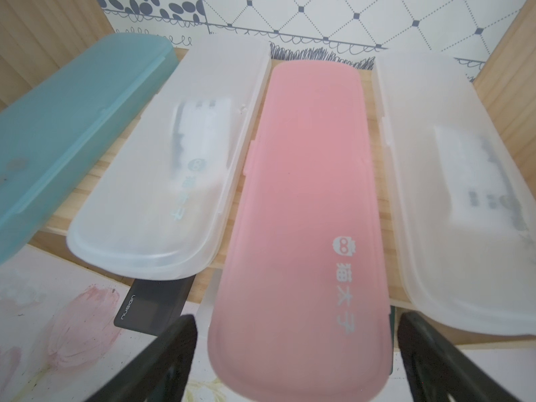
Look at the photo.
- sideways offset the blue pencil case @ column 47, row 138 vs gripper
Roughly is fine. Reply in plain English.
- Just about 161mm to the left.
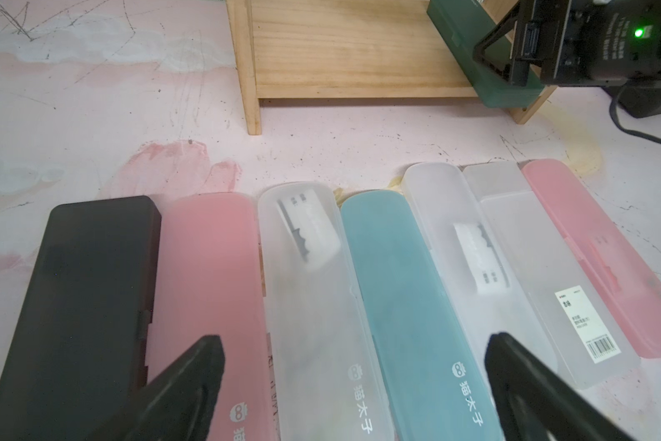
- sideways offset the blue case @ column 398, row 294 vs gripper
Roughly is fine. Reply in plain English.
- Just about 38mm to the right.
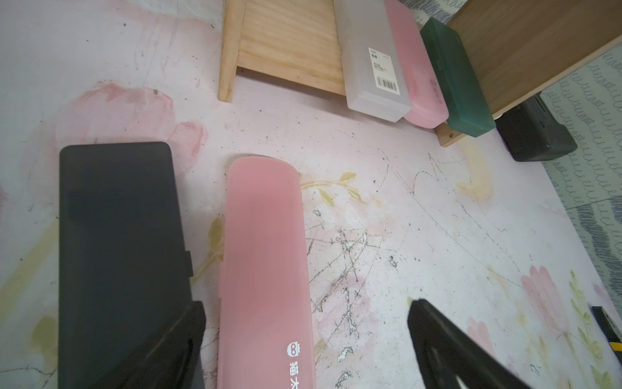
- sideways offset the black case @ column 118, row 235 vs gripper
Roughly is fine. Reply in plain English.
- Just about 130mm to the left.
